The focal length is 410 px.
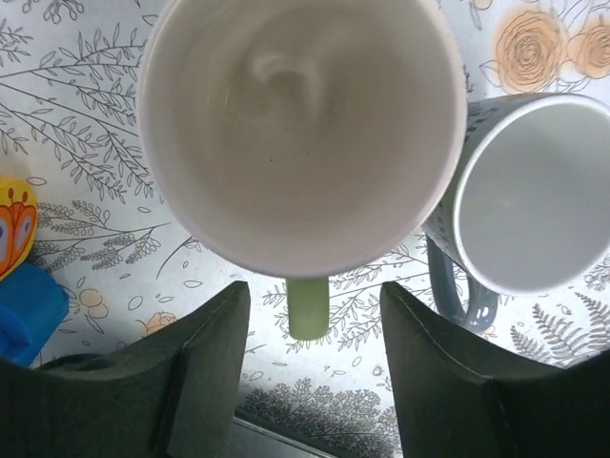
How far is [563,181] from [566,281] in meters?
0.037

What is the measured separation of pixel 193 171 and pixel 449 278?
12.9 centimetres

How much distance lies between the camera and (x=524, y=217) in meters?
0.159

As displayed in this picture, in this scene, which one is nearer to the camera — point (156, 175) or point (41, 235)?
point (156, 175)

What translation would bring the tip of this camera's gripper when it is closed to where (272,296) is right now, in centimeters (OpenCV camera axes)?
(-2.2, 1.6, 7.5)

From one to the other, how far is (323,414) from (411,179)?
19.1 centimetres

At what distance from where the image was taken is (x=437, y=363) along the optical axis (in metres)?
0.078

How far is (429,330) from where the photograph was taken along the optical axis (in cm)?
9.3

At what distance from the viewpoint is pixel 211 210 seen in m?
0.112

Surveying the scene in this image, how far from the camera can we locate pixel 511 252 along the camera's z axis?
149mm

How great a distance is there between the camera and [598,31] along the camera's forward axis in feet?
0.672

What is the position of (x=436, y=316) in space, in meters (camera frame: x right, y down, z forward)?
(0.034, 0.022, 0.104)

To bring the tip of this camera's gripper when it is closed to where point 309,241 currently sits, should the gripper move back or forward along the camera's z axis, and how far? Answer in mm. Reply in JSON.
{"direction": "back", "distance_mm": 32}

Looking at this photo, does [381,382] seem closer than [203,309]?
No

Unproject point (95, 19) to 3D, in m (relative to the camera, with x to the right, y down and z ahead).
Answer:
(-0.088, -0.088, 0.176)

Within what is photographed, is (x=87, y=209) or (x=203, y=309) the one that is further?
(x=87, y=209)

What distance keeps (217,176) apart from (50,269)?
133mm

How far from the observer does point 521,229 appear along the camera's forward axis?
0.156m

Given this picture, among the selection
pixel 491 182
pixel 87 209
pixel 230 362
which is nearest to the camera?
pixel 230 362

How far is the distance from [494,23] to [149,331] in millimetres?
236

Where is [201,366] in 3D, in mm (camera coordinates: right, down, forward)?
(-22, 30, 90)

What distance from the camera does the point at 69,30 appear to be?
176mm

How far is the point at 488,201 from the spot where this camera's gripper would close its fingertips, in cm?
7.9

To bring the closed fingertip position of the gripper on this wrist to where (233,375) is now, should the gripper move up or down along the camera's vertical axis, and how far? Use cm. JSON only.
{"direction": "down", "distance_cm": 2.3}

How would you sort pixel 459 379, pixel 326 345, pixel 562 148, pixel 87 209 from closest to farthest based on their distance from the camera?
pixel 459 379
pixel 562 148
pixel 87 209
pixel 326 345

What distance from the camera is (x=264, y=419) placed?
0.809 feet

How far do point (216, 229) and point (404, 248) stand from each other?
0.463 ft
